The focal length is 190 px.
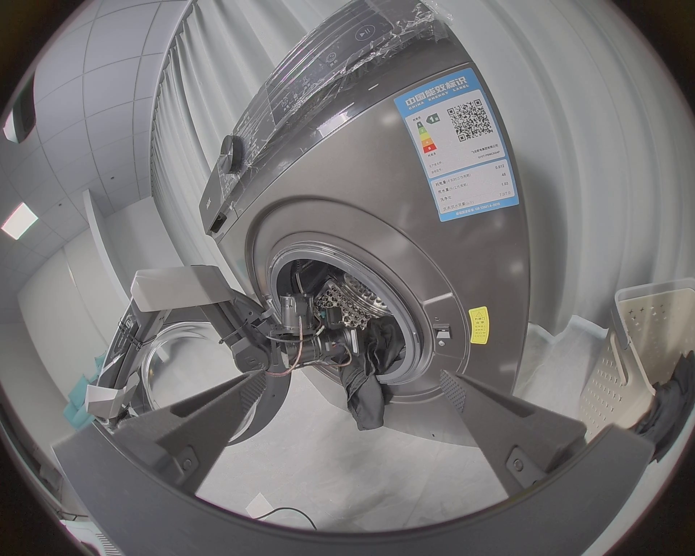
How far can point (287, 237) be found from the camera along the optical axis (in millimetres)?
281

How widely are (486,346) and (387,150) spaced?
235 millimetres

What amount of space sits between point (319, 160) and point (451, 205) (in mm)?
135

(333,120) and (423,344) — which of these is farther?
(423,344)

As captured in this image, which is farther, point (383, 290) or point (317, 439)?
point (317, 439)

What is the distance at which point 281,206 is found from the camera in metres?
0.246

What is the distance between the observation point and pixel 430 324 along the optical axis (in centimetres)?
22.2

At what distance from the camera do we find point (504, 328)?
0.532 feet

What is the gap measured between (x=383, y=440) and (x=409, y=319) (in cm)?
52.6

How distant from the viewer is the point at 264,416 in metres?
0.405

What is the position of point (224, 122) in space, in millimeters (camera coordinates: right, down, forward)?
(-666, -836, 708)

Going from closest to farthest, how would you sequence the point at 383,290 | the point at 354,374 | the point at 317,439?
the point at 383,290 → the point at 354,374 → the point at 317,439

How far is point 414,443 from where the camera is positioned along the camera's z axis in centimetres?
42.9

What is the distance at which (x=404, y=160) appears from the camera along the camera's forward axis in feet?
0.450

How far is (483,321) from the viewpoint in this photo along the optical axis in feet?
0.565

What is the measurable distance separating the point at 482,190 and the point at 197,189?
5.946 ft

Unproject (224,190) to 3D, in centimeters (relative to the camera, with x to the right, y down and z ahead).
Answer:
(-22.0, -15.6, 27.8)

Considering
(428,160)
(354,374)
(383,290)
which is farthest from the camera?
(354,374)

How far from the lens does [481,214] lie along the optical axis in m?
0.128

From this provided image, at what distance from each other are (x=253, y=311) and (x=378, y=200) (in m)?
0.383

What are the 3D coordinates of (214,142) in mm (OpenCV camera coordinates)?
(-786, -800, 808)

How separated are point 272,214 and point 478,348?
335 mm

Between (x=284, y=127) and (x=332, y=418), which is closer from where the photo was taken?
(x=284, y=127)
